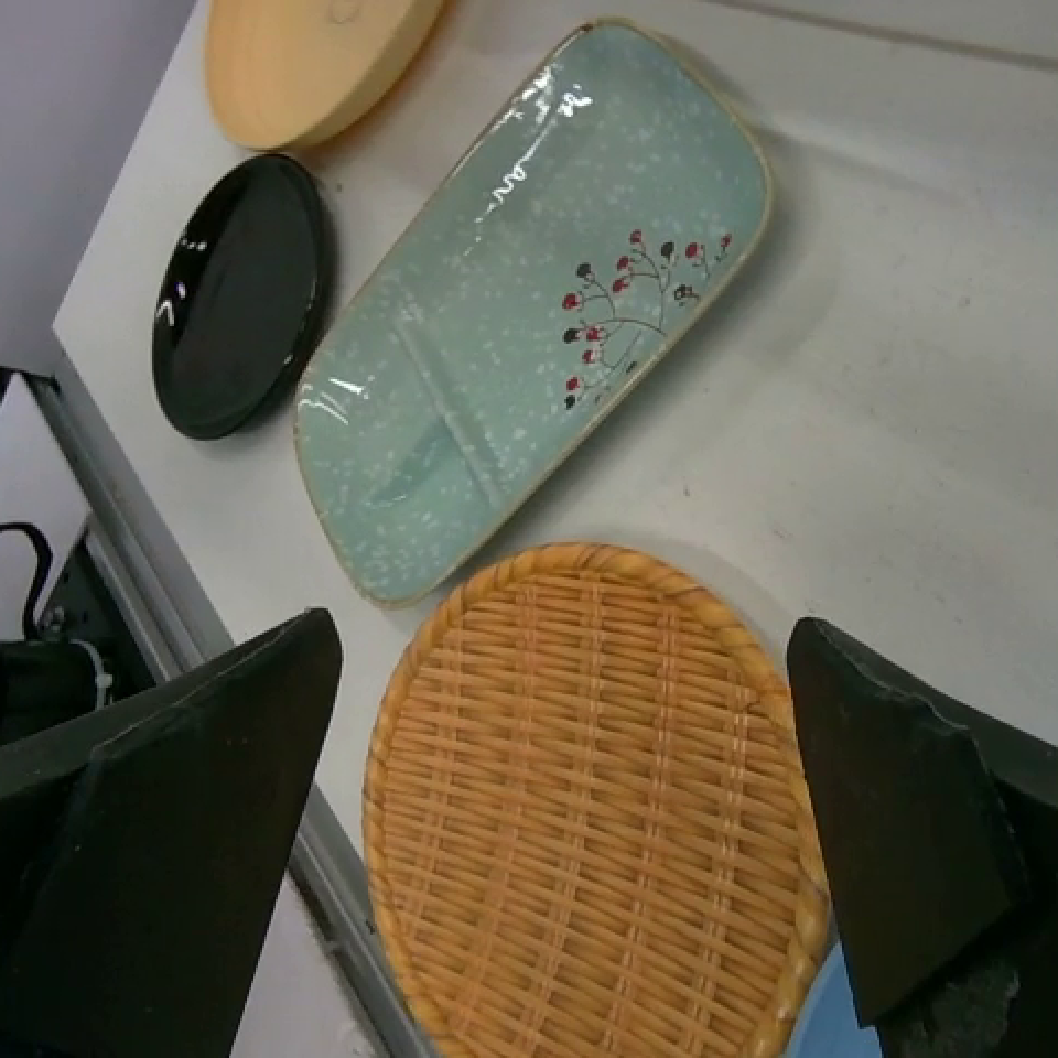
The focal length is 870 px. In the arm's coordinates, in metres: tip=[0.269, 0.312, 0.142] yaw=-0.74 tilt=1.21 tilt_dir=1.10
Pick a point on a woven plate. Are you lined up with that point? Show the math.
Woven plate: at (594, 865)
Going straight down, the gripper lands at: (825, 684)
Offset right in the picture: about -0.075 m
Offset up in the picture: about -0.053 m
Picture right, in the arm's axes = (cos(yaw), sin(yaw)) = (cos(-0.74), sin(-0.74)) = (0.738, -0.674)
Picture up, in the arm's axes = (-sin(yaw), cos(yaw)) = (0.674, 0.738)
Move = offset right * picture right + offset up * picture up = -0.075 * (0.738, -0.674) + (-0.053) * (0.674, 0.738) = (-0.091, 0.011) m
New position = tip + move = (0.269, 0.312) + (-0.091, 0.011) = (0.178, 0.323) m
Length of the move = sqrt((-0.091)^2 + 0.011^2) = 0.092 m
Lined up (within 0.02 m)? 0.092 >= 0.02, so no
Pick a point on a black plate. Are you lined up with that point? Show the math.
Black plate: at (241, 303)
Going straight down, the gripper lands at: (825, 684)
Offset right in the picture: about -0.296 m
Offset up in the picture: about 0.207 m
Picture right, in the arm's axes = (cos(yaw), sin(yaw)) = (cos(-0.74), sin(-0.74)) = (0.738, -0.674)
Picture up, in the arm's axes = (-sin(yaw), cos(yaw)) = (0.674, 0.738)
Move = offset right * picture right + offset up * picture up = -0.296 * (0.738, -0.674) + 0.207 * (0.674, 0.738) = (-0.079, 0.352) m
New position = tip + move = (0.269, 0.312) + (-0.079, 0.352) = (0.190, 0.664) m
Length of the move = sqrt((-0.079)^2 + 0.352^2) = 0.361 m
Lined up (within 0.02 m)? 0.361 >= 0.02, so no
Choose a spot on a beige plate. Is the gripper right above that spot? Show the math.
Beige plate: at (296, 67)
Going straight down, the gripper lands at: (825, 684)
Offset right in the picture: about -0.265 m
Offset up in the picture: about 0.336 m
Picture right, in the arm's axes = (cos(yaw), sin(yaw)) = (cos(-0.74), sin(-0.74)) = (0.738, -0.674)
Picture up, in the arm's axes = (-sin(yaw), cos(yaw)) = (0.674, 0.738)
Move = offset right * picture right + offset up * picture up = -0.265 * (0.738, -0.674) + 0.336 * (0.674, 0.738) = (0.031, 0.427) m
New position = tip + move = (0.269, 0.312) + (0.031, 0.427) = (0.300, 0.739) m
Length of the move = sqrt(0.031^2 + 0.427^2) = 0.428 m
Lined up (within 0.02 m)? 0.428 >= 0.02, so no
